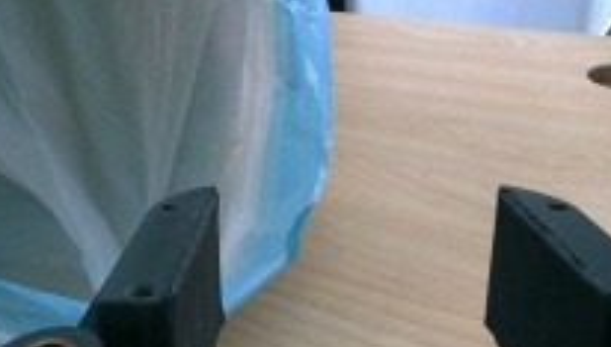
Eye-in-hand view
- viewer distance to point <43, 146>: 17.2 cm
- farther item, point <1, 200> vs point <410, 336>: Point <410, 336>
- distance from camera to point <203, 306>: 8.9 cm
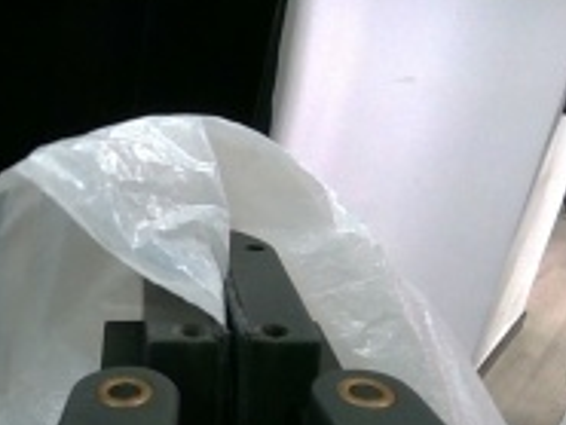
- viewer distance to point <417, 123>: 186.1 cm
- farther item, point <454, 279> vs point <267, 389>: Point <454, 279>
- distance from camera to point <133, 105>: 160.0 cm
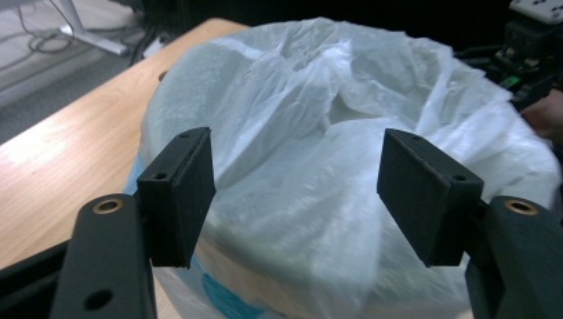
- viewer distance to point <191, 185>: 8.7 cm
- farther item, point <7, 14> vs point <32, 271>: Point <7, 14>
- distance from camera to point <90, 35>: 176.3 cm
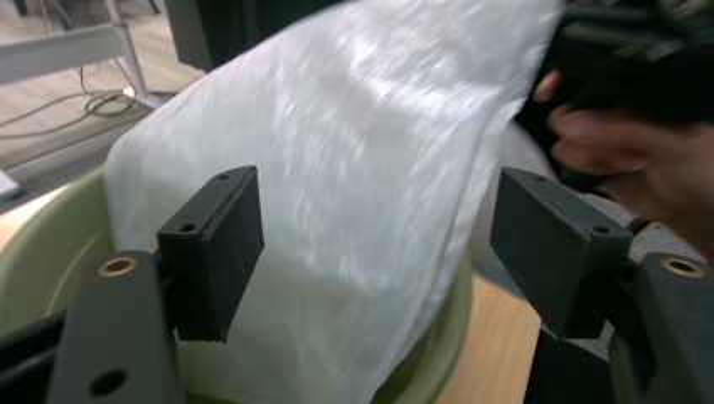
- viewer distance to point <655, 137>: 18.3 cm
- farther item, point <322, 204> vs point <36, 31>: Point <36, 31>
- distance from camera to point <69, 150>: 158.1 cm
